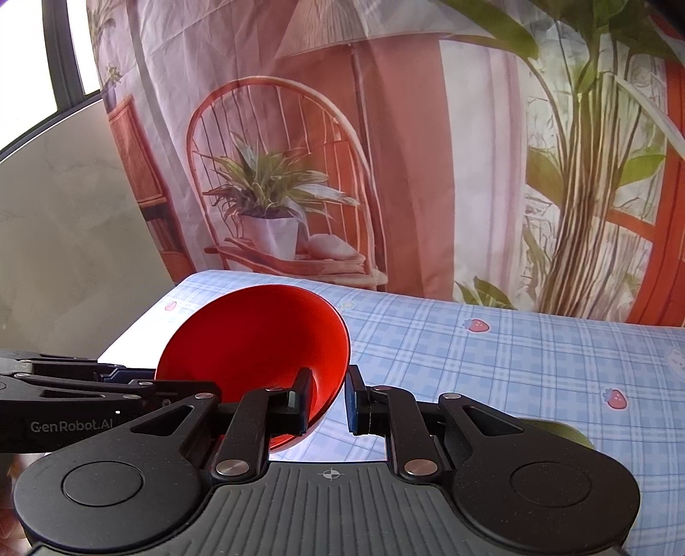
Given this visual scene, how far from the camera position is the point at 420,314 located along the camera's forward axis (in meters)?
0.373

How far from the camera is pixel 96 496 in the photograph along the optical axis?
0.126 feet

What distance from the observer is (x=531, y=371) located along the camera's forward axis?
0.266m

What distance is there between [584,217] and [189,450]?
43.1cm

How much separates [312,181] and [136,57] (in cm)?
53.1

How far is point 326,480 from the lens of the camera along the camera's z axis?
0.054 metres

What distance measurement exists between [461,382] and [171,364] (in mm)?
246

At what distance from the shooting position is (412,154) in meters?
0.371

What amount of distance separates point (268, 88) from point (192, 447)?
1.574 feet

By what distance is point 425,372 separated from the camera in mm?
298

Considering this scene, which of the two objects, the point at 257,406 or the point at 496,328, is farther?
the point at 496,328

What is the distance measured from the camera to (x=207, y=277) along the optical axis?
1.824 ft

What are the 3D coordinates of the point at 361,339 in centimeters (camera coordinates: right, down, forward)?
(3.5, 4.7, 35.6)

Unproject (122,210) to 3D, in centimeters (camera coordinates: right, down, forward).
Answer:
(-70.0, -29.3, 88.0)

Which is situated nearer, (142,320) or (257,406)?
(257,406)

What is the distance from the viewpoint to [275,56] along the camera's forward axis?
355 millimetres

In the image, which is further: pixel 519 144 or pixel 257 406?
pixel 519 144

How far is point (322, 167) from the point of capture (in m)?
0.446

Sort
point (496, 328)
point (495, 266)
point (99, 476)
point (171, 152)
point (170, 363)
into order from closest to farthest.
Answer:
point (99, 476), point (170, 363), point (496, 328), point (495, 266), point (171, 152)

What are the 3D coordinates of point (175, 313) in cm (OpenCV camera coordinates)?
(-25.0, 2.5, 47.2)

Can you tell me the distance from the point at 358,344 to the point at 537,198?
0.926ft

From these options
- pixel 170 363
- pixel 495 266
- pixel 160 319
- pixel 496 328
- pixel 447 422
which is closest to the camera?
pixel 447 422

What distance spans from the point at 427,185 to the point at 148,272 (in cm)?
101.2
